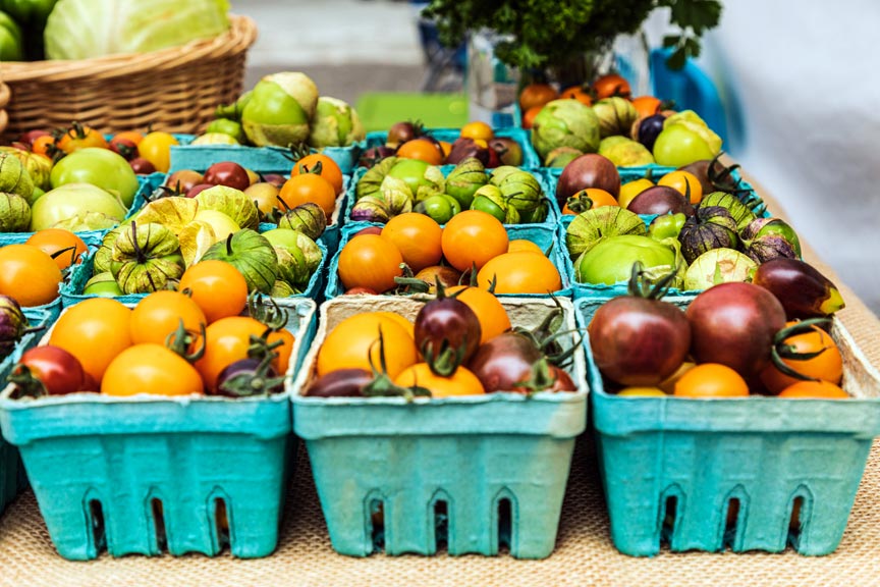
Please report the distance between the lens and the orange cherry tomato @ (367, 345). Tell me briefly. Roughly 53.8 centimetres from the viewpoint.
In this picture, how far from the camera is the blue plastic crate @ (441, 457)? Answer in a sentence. It's about 52.3 centimetres away.
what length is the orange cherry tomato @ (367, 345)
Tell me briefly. 4.0 centimetres.
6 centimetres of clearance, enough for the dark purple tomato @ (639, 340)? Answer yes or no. Yes
